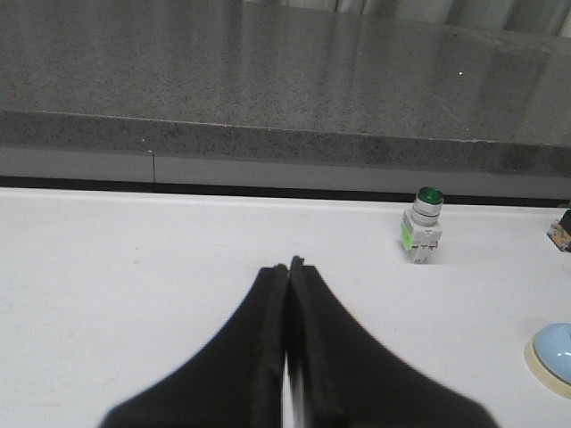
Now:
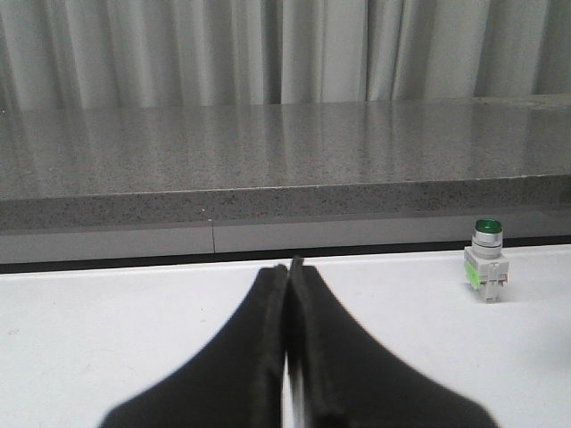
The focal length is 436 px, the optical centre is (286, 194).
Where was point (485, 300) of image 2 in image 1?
[414, 260]
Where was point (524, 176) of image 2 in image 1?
[475, 140]
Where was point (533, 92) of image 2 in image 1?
[505, 24]
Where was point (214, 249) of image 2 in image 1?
[153, 179]
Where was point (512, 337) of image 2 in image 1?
[430, 302]
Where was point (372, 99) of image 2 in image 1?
[342, 10]
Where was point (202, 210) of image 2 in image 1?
[142, 140]
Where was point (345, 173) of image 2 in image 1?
[300, 114]
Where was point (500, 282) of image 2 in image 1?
[431, 247]
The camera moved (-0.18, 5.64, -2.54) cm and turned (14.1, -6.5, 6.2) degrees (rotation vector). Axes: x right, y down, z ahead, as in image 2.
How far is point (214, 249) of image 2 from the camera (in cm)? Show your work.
In image 1: (153, 179)
Lens distortion: small
With the camera's turn undone = (153, 179) rotated by (-14.1, 6.5, -6.2) degrees = (208, 298)
Disparity in y = 298 - 249 = 49 px
Pixels from centre = 298 - 194 = 104 px
Depth = (focal length * move down - pixels from centre * move ahead) / disparity = (436 * 5.64 - 104 * (-2.54)) / 49 = (2459.04 - (-264.16)) / 49 = 2723.2 / 49 = 55.6 cm
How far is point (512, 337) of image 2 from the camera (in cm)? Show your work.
In image 1: (430, 302)
Lens distortion: small
With the camera's turn undone = (430, 302) rotated by (-14.1, 6.5, -6.2) degrees = (524, 412)
Disparity in y = 412 - 337 = 75 px
Pixels from centre = 412 - 194 = 218 px
Depth = (focal length * move down - pixels from centre * move ahead) / disparity = (436 * 5.64 - 218 * (-2.54)) / 75 = (2459.04 - (-553.72)) / 75 = 3012.76 / 75 = 40.2 cm
